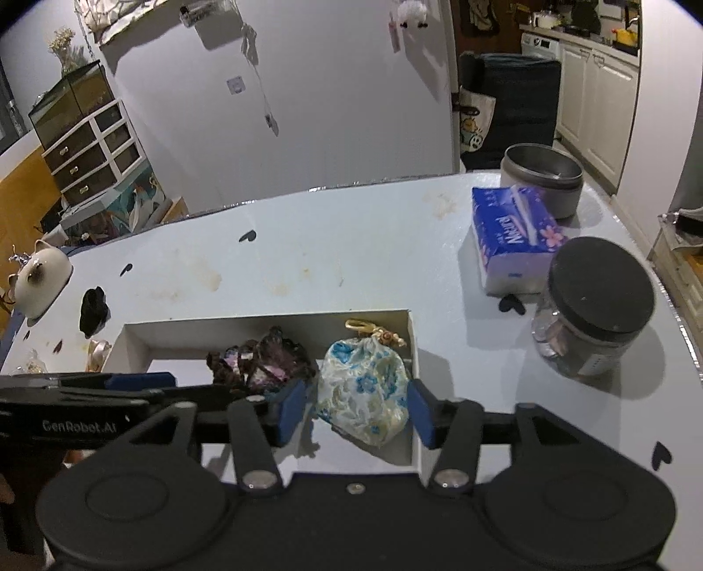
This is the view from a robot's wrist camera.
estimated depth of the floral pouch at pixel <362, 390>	21.2 centimeters
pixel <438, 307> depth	30.7 centimeters
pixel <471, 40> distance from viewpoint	200.5 centimeters
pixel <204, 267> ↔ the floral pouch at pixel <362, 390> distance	32.1 centimeters
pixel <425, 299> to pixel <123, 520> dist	30.3 centimeters
